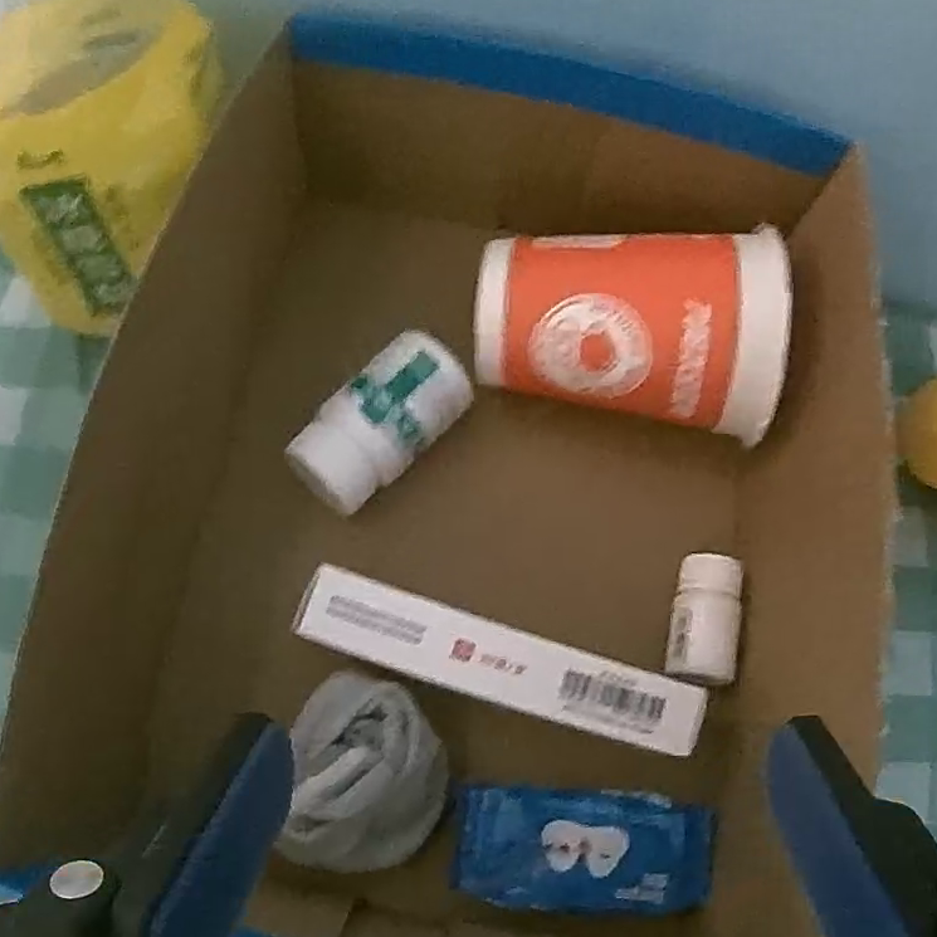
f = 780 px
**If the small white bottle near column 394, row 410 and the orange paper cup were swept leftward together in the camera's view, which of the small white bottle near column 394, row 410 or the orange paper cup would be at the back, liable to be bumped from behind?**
The orange paper cup.

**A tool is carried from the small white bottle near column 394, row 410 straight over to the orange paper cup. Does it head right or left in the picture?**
Right.

